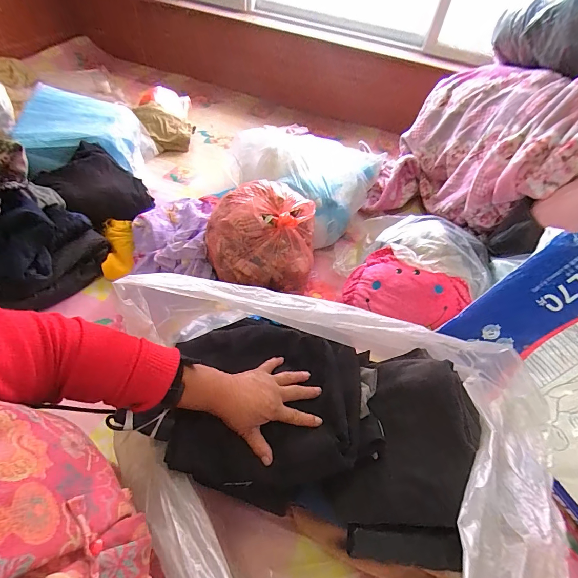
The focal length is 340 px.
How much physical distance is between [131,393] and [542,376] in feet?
2.30

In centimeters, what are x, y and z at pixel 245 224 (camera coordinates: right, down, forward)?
(-10.3, -14.9, 79.7)

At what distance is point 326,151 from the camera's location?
3.650ft

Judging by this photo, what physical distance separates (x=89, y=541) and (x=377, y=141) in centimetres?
185.7

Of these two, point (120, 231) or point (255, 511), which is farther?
point (120, 231)

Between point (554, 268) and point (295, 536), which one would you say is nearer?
point (295, 536)

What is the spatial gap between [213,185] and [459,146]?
32.22 inches

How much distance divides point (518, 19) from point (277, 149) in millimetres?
748

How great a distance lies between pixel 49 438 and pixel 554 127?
41.77 inches

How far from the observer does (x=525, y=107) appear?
88.7cm

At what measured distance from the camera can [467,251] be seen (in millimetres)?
901

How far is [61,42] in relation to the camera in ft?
6.98

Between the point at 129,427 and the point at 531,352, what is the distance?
0.70 m

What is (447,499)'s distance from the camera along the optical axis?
424mm

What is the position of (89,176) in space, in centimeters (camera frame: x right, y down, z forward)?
(-58.6, -32.8, 100.5)

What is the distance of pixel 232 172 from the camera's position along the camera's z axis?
1203mm

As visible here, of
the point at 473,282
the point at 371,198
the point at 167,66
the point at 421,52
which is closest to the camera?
the point at 473,282

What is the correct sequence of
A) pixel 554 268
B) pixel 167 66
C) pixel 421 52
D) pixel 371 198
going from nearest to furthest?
1. pixel 554 268
2. pixel 371 198
3. pixel 421 52
4. pixel 167 66

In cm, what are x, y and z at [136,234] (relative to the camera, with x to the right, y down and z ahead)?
(-41.4, -14.4, 91.4)

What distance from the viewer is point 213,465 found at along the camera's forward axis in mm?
432

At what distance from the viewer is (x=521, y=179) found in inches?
33.36

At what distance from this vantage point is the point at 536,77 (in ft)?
3.05

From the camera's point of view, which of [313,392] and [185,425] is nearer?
[185,425]
